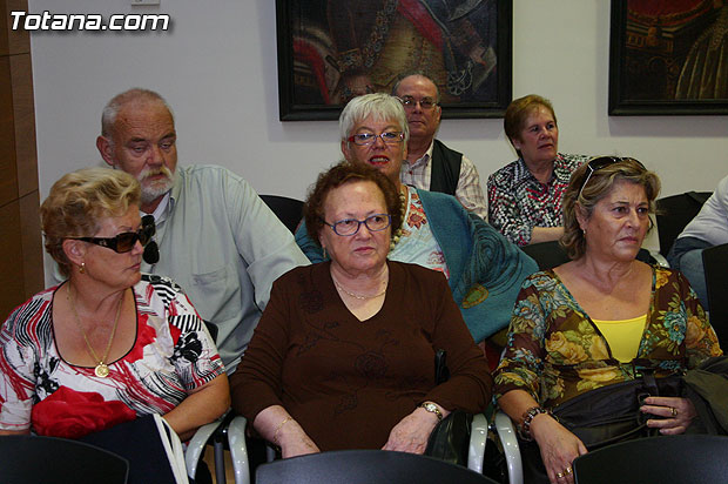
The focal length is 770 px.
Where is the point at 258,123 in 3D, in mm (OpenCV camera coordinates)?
(-619, -695, 4562)

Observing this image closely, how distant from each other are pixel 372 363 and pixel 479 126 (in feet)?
8.72

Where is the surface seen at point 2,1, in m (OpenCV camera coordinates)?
(-1.94, -1.29, 4.17)

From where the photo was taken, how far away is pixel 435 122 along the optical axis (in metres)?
3.78

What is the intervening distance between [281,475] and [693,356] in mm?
1393

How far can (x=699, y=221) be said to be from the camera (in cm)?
331

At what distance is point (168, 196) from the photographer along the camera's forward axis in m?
2.67

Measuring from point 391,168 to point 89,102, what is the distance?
97.1 inches

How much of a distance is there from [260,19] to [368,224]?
8.52 ft

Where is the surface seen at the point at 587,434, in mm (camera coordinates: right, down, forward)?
(607, 521, 2102)

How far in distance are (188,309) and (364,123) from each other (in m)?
1.14

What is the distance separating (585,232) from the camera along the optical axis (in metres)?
2.38

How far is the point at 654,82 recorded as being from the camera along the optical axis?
4414 mm

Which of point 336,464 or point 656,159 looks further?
point 656,159

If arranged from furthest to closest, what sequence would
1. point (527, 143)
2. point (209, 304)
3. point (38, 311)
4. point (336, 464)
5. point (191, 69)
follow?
point (191, 69), point (527, 143), point (209, 304), point (38, 311), point (336, 464)

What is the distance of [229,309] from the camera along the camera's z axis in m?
2.67

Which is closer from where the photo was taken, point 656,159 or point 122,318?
point 122,318

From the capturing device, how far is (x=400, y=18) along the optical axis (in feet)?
14.4

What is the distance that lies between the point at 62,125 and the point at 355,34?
1.81 m

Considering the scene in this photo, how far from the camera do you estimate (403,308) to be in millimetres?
2244

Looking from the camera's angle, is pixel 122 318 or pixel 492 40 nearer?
pixel 122 318

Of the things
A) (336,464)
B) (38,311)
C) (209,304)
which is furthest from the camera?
(209,304)

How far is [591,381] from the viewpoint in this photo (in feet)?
7.26
